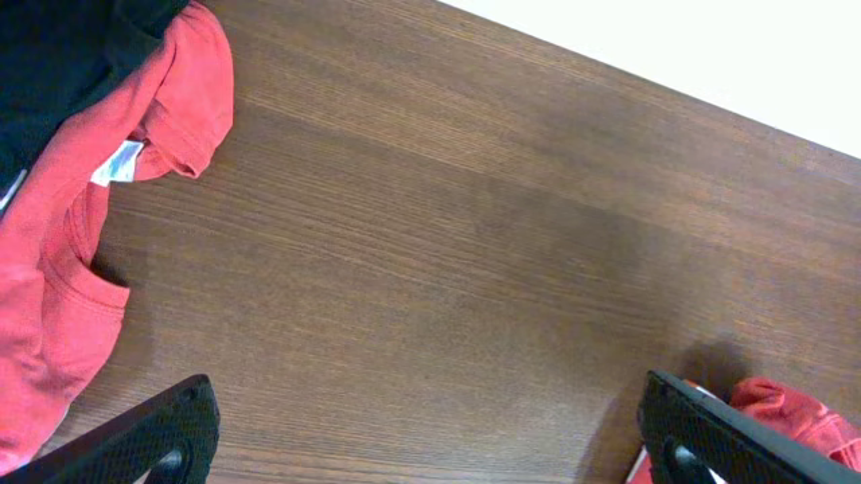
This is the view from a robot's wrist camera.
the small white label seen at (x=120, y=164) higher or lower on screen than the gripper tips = higher
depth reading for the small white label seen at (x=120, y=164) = 12 inches
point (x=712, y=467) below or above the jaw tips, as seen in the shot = below
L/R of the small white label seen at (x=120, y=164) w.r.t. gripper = left
